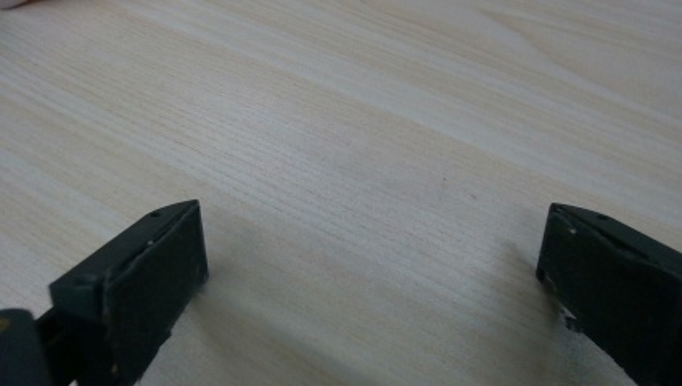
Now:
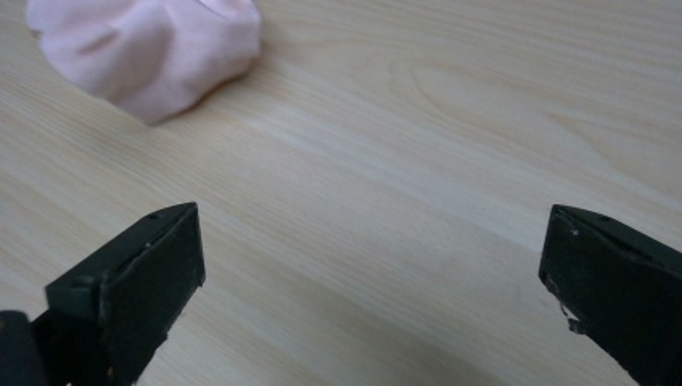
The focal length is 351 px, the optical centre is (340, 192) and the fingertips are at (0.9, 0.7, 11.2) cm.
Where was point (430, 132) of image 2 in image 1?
[350, 23]
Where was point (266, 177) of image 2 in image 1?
[148, 66]
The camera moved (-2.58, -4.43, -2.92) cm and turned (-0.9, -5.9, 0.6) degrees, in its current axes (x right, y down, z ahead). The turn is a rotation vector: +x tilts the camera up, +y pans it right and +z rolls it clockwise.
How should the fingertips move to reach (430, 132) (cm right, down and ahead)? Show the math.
Match in image 1: (350, 23)
Lens distortion: small
Without the rotation = (350, 23) rotated by (0.9, 5.9, -0.6) degrees = (385, 14)
Parallax in y = 14 - 132 = -118 px
Pixels from centre = 14 - 192 = -178 px
Depth = (focal length * move down - pixels from centre * move ahead) / parallax = (351 * (-4.43) - (-178) * (-2.92)) / (-118) = (-1554.93 - 519.76) / (-118) = -2074.69 / (-118) = 17.6 cm
Right of the camera = (x - centre x) * depth / focal length = (430 - 340) * 17.6 / 351 = 4.5 cm
Down from the camera = (y - centre y) * depth / focal length = (132 - 192) * 17.6 / 351 = -3.0 cm
From the fingertips = (right, down, depth) - fingertips = (4.5, -3.0, 17.6) - (0.9, 0.7, 11.2) = (3.6, -3.7, 6.4) cm
Between the fingers? no
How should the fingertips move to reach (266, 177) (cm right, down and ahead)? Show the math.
Match in image 1: (148, 66)
Lens distortion: small
Without the rotation = (148, 66) rotated by (0.9, 5.9, -0.6) degrees = (190, 68)
Parallax in y = 68 - 177 = -109 px
Pixels from centre = 68 - 192 = -124 px
Depth = (focal length * move down - pixels from centre * move ahead) / parallax = (351 * (-4.43) - (-124) * (-2.92)) / (-109) = (-1554.93 - 362.08) / (-109) = -1917.01 / (-109) = 17.6 cm
Right of the camera = (x - centre x) * depth / focal length = (266 - 340) * 17.6 / 351 = -3.7 cm
Down from the camera = (y - centre y) * depth / focal length = (177 - 192) * 17.6 / 351 = -0.8 cm
From the fingertips = (right, down, depth) - fingertips = (-3.7, -0.8, 17.6) - (0.9, 0.7, 11.2) = (-4.6, -1.5, 6.4) cm
Between the fingers? no
